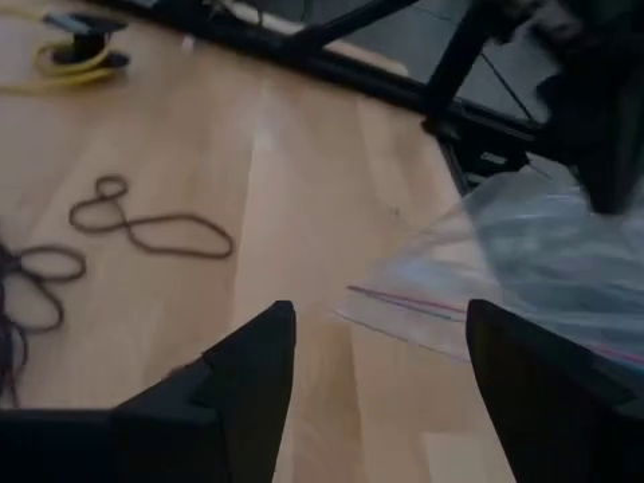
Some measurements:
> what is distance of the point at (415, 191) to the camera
About 48.3 cm from the camera.
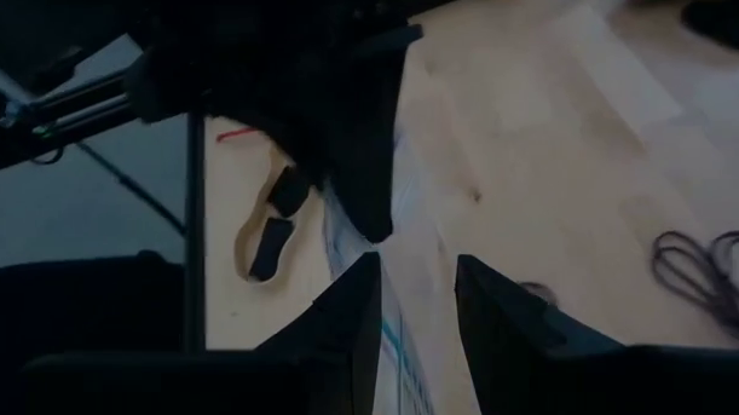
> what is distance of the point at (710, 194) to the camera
About 27.2 cm from the camera.
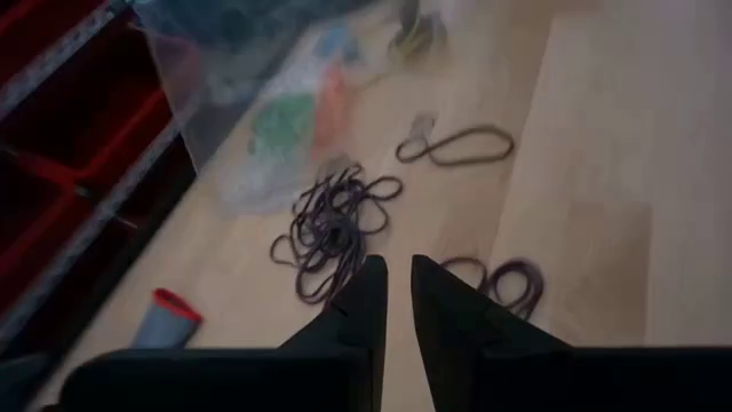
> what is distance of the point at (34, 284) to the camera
About 92.2 cm from the camera.
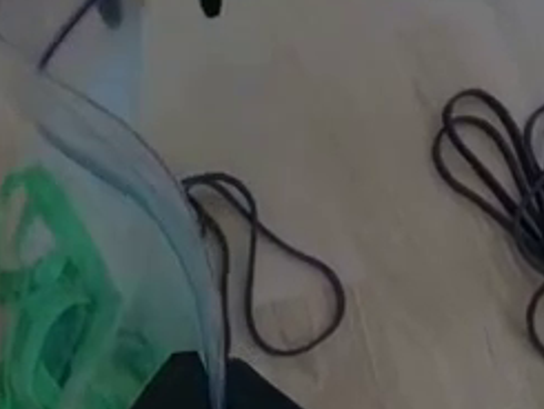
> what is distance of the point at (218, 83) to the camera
About 27.9 cm from the camera.
